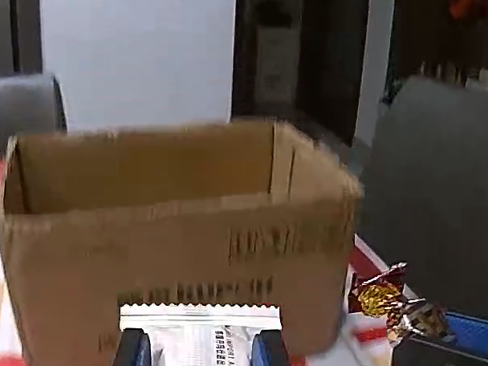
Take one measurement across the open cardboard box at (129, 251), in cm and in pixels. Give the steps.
True span ≈ 22.5 cm
Edges: (4, 271), (357, 215)
Span in pixels = sqrt((357 - 4)^2 + (271 - 215)^2) = 357 px
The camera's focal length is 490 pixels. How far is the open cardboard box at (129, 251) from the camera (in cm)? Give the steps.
Depth = focal length * true span / span in pixels = 490 * 22.5 / 357 = 30.9 cm
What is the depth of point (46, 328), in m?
0.300
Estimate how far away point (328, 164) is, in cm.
35.5
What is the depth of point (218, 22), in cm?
145.6
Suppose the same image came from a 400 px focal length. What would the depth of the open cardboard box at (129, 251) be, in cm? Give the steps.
Depth = focal length * true span / span in pixels = 400 * 22.5 / 357 = 25.2 cm
